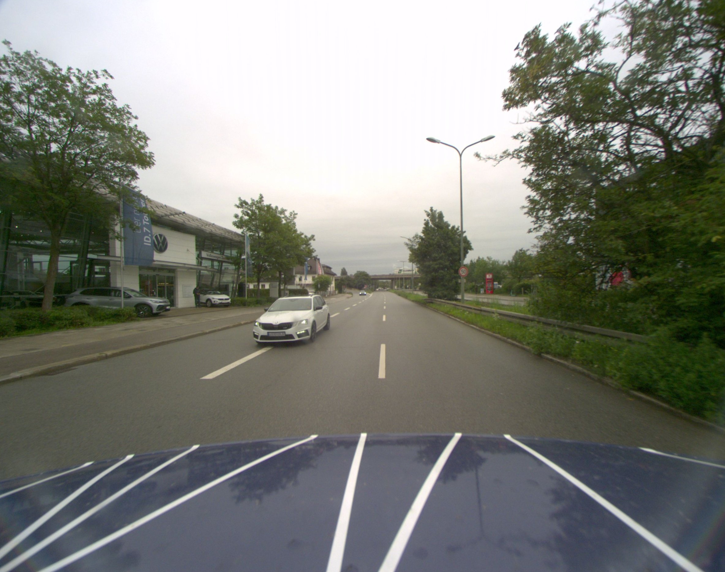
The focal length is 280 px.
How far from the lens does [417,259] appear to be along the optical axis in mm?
24983

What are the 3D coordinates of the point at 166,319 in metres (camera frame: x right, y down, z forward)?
(-11.18, 1.93, 16.03)

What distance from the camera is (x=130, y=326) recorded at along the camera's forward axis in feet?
43.5

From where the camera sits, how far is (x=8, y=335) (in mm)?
9440

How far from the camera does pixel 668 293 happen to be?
3.35m

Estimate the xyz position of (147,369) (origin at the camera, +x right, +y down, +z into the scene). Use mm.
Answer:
(-5039, 1973, 6559)

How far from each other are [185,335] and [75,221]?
11.7 metres

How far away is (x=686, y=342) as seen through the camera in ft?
10.5

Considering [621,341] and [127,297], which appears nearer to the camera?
[621,341]

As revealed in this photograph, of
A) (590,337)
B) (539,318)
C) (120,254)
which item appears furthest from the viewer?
(120,254)

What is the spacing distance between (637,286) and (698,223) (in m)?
1.55

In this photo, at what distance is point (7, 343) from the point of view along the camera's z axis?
918cm

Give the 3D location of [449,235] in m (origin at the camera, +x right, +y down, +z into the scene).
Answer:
(6.92, -4.00, 22.12)

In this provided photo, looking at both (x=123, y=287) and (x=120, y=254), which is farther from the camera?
(x=123, y=287)

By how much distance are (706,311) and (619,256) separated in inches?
40.4

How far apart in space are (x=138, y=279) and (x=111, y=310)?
15.9ft

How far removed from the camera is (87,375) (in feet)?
20.4

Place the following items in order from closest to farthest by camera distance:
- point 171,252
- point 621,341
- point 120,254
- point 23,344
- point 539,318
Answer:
point 621,341 < point 539,318 < point 23,344 < point 120,254 < point 171,252

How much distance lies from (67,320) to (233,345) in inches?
309

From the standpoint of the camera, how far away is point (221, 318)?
17.0 m

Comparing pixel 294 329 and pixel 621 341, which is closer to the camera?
pixel 621 341

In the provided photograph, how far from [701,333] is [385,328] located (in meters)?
9.00

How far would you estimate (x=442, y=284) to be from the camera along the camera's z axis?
21.5 metres
